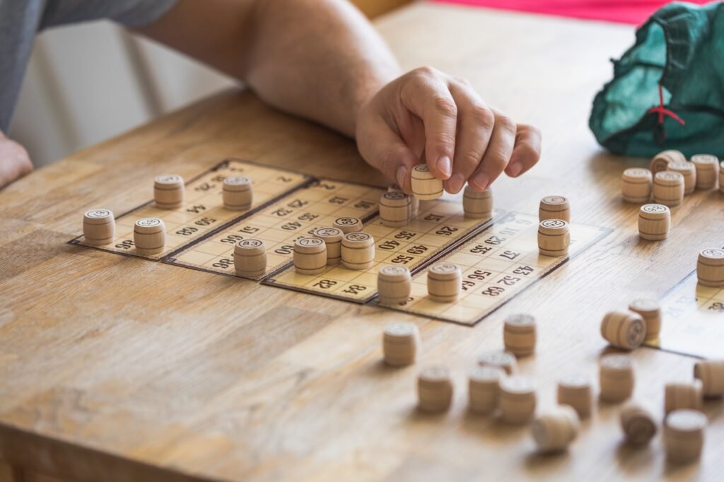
[request] How far does the camera sit from the surface at (x=49, y=332)?
[reply] 0.808 m
[request] How far does the camera sit from the light wood barrel piece at (x=684, y=435)?
[reply] 0.690 m
[request] How far does the camera sit from the surface at (x=246, y=310)?
[reply] 0.824 m
[request] How far does the camera sit from the surface at (x=231, y=296)?
[reply] 0.839 m
[request] How far does the camera sit from the surface at (x=43, y=275)?
[reply] 0.872 m
[request] Find the distance between the surface at (x=231, y=296) and the light wood barrel piece at (x=684, y=435).
[reply] 0.268 m
